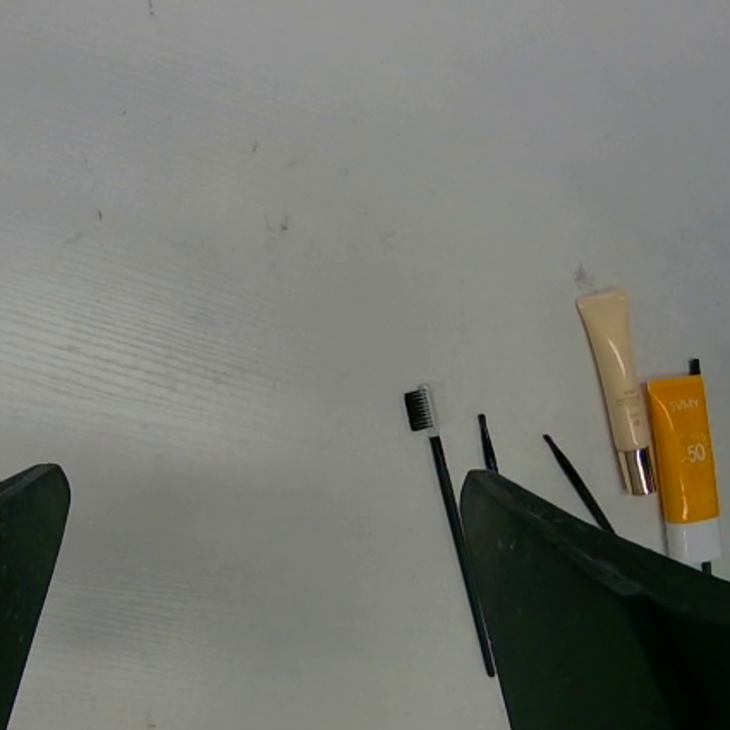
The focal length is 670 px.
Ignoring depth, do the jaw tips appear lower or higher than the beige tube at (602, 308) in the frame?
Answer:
lower
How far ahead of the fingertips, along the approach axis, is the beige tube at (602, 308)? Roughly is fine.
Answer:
about 22 cm
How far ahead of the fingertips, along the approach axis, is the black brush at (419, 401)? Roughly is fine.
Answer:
about 16 cm
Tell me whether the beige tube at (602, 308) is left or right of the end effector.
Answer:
right
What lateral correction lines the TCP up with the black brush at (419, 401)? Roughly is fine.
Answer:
right by 8 cm
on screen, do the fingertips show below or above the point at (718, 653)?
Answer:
above
